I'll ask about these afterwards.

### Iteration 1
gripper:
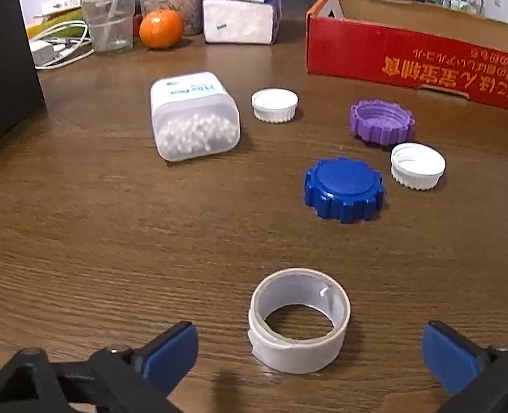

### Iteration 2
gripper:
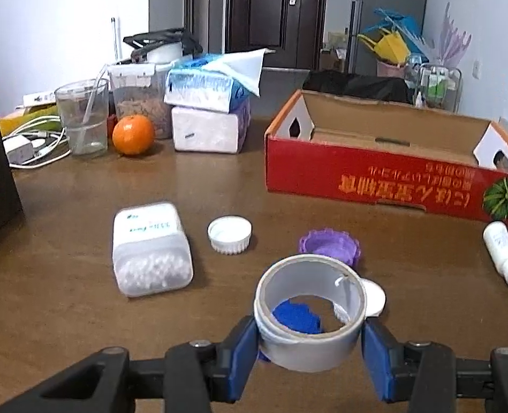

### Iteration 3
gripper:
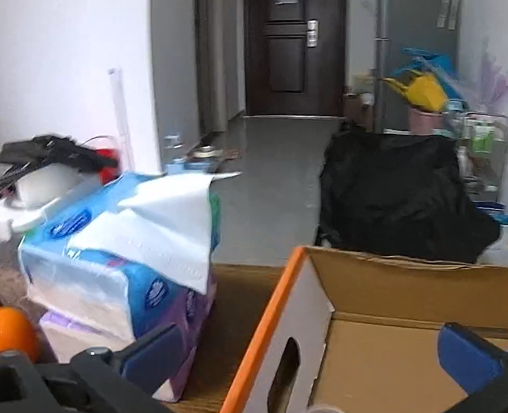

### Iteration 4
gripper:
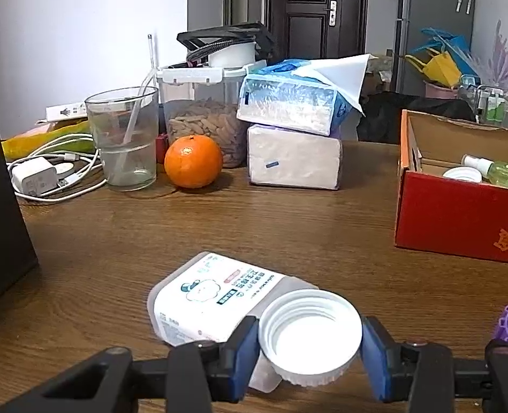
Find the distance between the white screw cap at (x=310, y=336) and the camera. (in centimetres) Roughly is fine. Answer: 14
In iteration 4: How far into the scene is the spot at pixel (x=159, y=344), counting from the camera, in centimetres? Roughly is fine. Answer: 24
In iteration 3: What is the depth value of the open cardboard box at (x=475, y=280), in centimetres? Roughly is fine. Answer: 28
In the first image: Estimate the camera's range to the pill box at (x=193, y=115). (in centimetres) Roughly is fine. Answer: 29
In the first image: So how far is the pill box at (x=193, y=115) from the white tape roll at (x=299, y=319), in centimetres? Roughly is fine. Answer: 17
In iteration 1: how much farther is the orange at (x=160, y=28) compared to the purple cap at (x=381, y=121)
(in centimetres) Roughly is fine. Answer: 19
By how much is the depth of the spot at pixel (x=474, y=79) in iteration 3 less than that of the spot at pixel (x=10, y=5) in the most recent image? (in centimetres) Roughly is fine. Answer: 54
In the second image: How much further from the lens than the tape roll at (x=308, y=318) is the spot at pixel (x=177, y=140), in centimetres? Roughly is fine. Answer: 30
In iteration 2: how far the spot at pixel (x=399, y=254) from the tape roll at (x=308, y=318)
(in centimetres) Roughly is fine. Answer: 14
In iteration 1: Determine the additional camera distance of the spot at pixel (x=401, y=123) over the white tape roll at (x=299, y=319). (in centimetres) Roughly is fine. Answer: 12
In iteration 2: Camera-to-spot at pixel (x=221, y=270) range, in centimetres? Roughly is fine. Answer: 36
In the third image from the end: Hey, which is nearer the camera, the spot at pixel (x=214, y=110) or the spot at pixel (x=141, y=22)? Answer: spot at pixel (x=214, y=110)
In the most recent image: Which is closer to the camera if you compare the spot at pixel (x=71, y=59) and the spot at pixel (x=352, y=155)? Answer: spot at pixel (x=352, y=155)
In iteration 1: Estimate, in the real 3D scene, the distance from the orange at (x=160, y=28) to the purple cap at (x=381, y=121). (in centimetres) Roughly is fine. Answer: 35
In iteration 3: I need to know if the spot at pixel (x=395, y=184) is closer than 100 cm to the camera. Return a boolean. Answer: false
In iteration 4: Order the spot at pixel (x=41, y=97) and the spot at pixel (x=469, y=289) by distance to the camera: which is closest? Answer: spot at pixel (x=469, y=289)
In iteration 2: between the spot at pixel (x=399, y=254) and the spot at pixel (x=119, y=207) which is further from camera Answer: spot at pixel (x=119, y=207)
